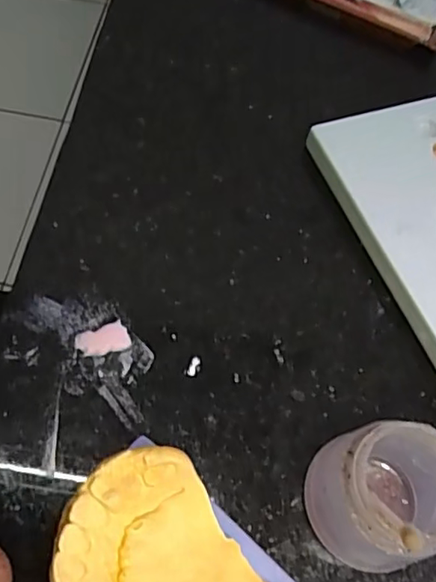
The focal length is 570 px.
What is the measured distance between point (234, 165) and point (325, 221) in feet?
0.149

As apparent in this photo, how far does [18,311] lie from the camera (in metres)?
0.201

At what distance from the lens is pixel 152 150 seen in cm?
23.8

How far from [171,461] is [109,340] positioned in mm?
57

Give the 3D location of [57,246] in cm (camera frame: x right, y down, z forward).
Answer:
(-6.0, -1.7, 21.4)

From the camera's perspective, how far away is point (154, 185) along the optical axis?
0.230 m

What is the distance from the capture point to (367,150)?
0.237 m

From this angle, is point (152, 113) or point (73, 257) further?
point (152, 113)

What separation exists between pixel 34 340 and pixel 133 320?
35 mm

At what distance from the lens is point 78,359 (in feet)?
0.643

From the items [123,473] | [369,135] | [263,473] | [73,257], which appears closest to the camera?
[123,473]

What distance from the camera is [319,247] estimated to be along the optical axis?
0.738 ft

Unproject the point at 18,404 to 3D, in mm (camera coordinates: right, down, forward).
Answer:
(-65, 37, 188)

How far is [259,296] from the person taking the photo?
0.703 feet

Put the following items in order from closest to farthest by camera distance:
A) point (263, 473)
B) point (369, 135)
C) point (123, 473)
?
1. point (123, 473)
2. point (263, 473)
3. point (369, 135)

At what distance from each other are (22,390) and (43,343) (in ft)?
0.056

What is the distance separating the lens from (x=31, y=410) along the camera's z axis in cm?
18.7

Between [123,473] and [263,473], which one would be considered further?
[263,473]

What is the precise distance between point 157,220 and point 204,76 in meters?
0.080

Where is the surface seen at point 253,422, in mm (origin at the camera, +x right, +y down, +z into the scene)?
(12, 44, 193)

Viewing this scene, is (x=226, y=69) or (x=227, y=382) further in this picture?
(x=226, y=69)

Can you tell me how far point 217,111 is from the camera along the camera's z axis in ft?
0.822

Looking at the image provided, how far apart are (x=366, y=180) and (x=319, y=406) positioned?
0.095 metres
